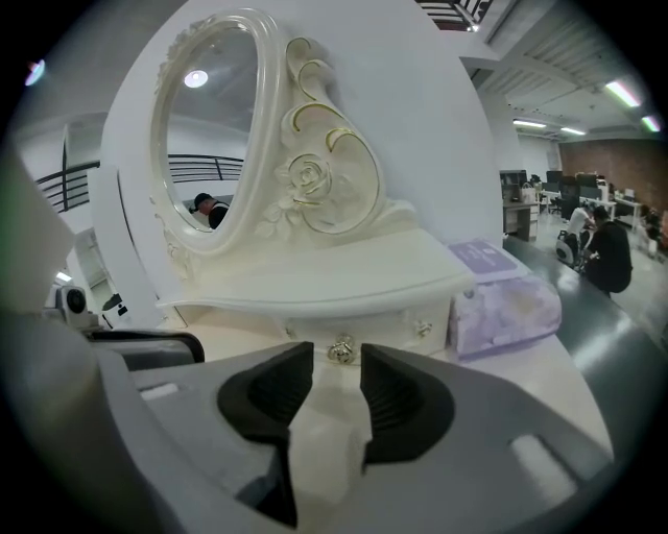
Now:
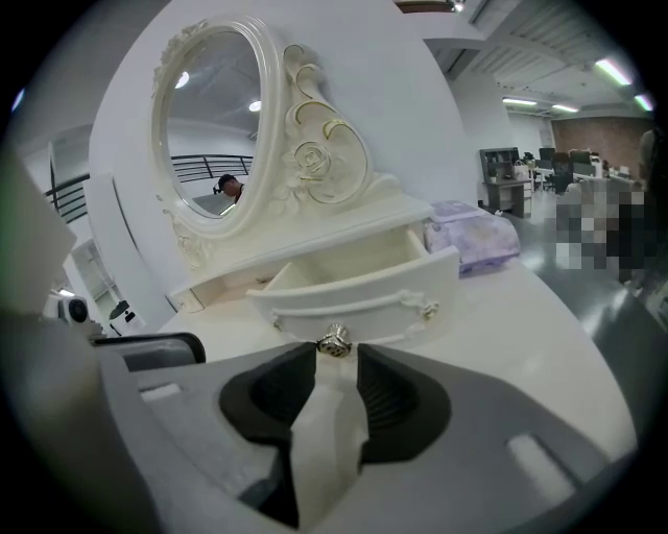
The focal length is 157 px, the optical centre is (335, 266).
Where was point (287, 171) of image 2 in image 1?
[280, 188]
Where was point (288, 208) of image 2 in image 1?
[279, 232]
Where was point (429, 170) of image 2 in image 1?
[453, 200]
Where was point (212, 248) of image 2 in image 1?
[199, 263]
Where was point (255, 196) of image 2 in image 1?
[242, 214]
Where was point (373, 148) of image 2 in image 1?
[387, 167]
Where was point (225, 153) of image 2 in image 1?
[236, 157]
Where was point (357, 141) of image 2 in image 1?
[368, 157]
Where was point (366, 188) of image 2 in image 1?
[375, 218]
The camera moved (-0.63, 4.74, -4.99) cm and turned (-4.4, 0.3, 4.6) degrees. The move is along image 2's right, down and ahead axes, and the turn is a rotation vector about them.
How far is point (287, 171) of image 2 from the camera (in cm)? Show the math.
In image 1: (280, 188)
Lens distortion: too large to triangulate
Depth by eye ≈ 25.3 cm
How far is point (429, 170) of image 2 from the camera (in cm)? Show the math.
In image 1: (453, 200)
Lens distortion: too large to triangulate
Depth by eye ≈ 22.3 cm
